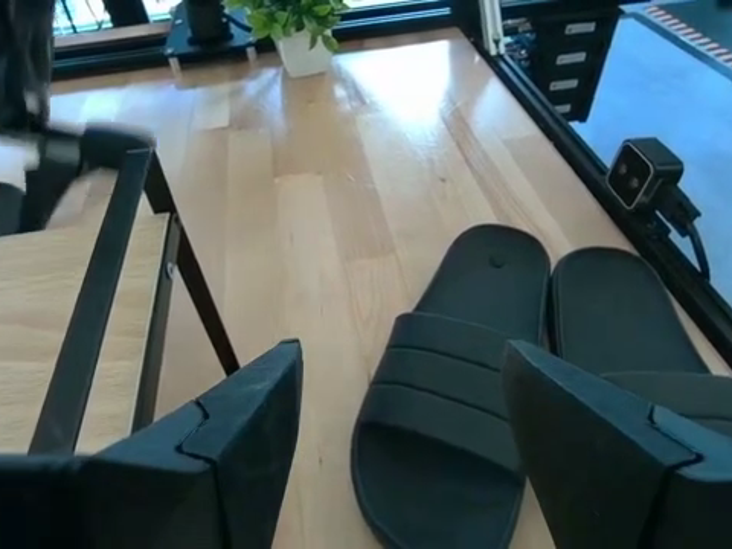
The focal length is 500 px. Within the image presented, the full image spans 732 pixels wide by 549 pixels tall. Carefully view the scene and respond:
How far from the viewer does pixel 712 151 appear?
179.2 centimetres

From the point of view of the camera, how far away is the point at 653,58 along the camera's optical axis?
234.5cm

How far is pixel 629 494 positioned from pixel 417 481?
0.212m

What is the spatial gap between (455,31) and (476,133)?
1.003 feet

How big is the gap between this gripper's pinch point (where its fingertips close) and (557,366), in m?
0.035

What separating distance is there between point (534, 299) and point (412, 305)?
3.41 inches

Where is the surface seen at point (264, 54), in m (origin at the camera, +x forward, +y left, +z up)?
(0.720, 0.150, 0.324)

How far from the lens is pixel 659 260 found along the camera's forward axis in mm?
401

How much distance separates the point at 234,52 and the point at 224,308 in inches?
18.53

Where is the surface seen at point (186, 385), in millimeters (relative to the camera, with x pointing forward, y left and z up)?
(326, 120, -74)

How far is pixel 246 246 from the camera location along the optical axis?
42.3 cm

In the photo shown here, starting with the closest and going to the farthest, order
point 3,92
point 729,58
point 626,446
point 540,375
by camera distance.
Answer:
1. point 626,446
2. point 540,375
3. point 3,92
4. point 729,58

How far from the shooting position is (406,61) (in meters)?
0.689

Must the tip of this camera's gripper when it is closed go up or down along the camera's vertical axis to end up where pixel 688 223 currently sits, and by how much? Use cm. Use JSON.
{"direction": "up", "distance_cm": 5.9}

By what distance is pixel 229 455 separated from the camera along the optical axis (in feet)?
0.212

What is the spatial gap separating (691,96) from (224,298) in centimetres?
237.1

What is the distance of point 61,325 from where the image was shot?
0.527 ft

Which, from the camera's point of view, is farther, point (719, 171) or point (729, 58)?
point (729, 58)

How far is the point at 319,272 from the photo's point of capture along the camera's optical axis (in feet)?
1.311

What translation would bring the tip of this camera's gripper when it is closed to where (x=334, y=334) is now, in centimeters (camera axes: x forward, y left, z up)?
(24.3, 2.9, -2.3)

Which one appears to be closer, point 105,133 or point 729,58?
point 105,133

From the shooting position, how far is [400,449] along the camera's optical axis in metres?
0.273

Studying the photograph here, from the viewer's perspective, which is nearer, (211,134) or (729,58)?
(211,134)

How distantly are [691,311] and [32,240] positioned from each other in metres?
0.417

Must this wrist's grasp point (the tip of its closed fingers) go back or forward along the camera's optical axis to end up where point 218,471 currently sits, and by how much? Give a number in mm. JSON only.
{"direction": "back", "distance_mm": 48}

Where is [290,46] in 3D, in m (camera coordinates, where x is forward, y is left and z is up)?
(0.623, 0.096, 0.289)

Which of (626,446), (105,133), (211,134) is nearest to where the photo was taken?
(626,446)
